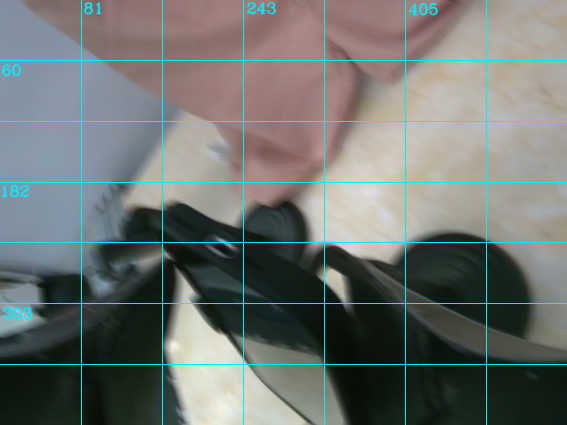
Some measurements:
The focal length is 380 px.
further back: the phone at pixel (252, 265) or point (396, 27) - point (396, 27)
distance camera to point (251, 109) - 443 mm
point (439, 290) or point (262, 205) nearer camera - point (439, 290)
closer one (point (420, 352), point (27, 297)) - point (420, 352)
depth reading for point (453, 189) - 342 mm
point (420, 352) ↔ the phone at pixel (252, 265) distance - 48 mm
